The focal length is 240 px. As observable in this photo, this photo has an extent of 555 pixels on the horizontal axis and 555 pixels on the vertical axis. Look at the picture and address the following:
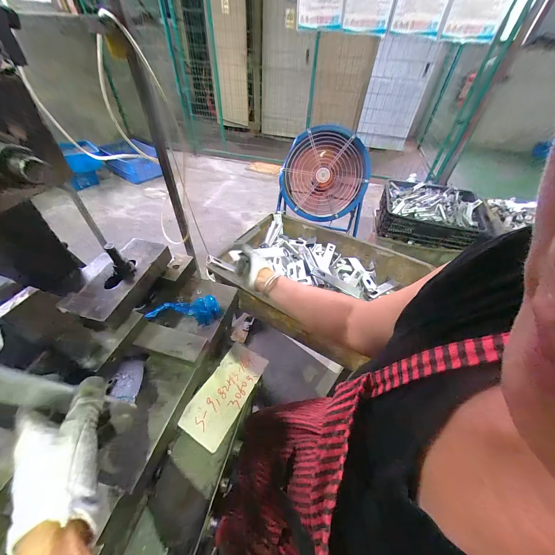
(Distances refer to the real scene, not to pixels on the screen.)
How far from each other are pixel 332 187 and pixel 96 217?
1.888 m

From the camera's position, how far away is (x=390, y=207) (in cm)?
154.7

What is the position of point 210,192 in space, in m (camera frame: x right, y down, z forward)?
(-0.660, -0.827, 2.357)

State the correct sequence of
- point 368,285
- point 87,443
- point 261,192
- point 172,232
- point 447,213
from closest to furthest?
point 87,443, point 368,285, point 447,213, point 172,232, point 261,192

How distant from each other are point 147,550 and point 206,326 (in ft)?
1.124

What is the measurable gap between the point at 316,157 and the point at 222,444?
4.012 feet

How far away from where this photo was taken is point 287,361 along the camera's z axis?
1.310 m

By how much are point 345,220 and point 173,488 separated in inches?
66.45

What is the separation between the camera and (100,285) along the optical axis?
0.444m

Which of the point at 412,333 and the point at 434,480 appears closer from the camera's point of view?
the point at 434,480

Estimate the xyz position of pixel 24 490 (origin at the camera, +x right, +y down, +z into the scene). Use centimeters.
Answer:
(-19.8, 16.7, 18.8)

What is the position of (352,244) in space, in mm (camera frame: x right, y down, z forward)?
(263, -115, 848)

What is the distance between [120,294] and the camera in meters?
0.425

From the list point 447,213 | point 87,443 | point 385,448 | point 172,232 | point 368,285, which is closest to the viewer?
point 385,448

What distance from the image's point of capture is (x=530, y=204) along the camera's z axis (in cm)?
150.2

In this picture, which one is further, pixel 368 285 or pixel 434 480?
pixel 368 285

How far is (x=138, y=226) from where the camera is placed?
204.1 centimetres

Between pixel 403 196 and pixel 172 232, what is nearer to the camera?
pixel 403 196

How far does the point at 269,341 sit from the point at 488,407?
1.272 meters

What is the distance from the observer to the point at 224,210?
2217mm

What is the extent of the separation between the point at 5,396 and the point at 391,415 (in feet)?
1.085

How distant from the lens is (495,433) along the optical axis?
12.8 centimetres

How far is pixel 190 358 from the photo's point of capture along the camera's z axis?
0.442 m
